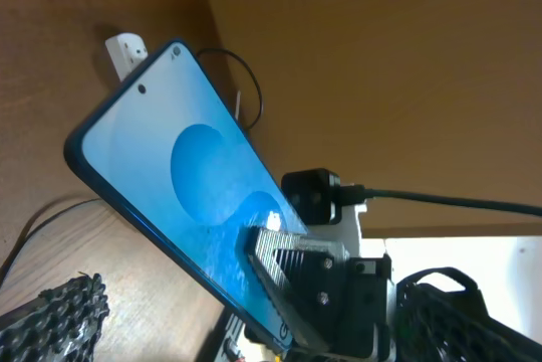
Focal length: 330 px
Input: How much left-right adjustment before the fingers are lined up with the phone seen at [161, 154]? No need to be exact.
Output: Left 4 centimetres
Input: Looking at this wrist-camera photo, should the end effector go up or down to be pointed right at the phone seen at [161, 154]?
Output: Up
